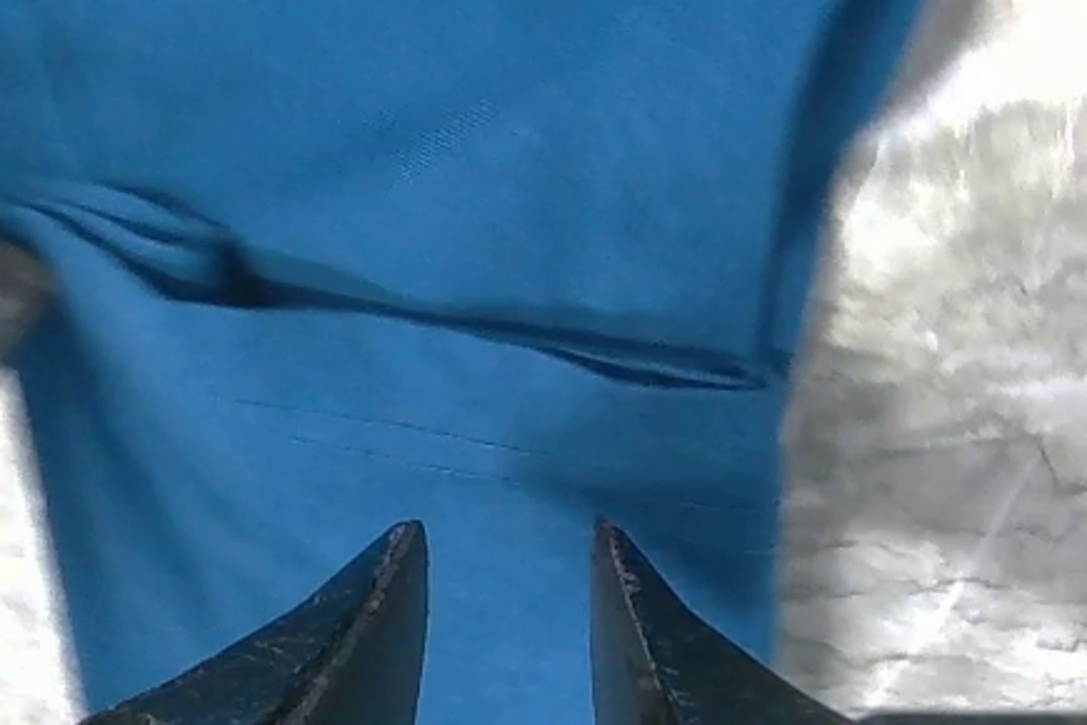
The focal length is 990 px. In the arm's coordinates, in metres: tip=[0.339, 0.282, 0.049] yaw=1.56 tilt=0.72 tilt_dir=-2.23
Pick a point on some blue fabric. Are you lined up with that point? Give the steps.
Blue fabric: at (416, 148)
Where the gripper would land, going straight down: (600, 475)
Error right in the picture ≈ -0.037 m
Error up in the picture ≈ 0.051 m
Picture right, in the arm's axes = (cos(yaw), sin(yaw)) = (cos(1.56), sin(1.56)) = (0.011, 1.000)
Picture up, in the arm's axes = (-sin(yaw), cos(yaw)) = (-1.000, 0.011)
Move = error right × picture right + error up × picture up = -0.037 × (0.011, 1.000) + 0.051 × (-1.000, 0.011) = (-0.051, -0.036) m
Target = tip + move = (0.339, 0.282) + (-0.051, -0.036) = (0.288, 0.246) m
Length of the move = √((-0.051)² + (-0.036)²) = 0.062 m
Lined up (within 0.02 m)? 0.062 ≥ 0.02, so no
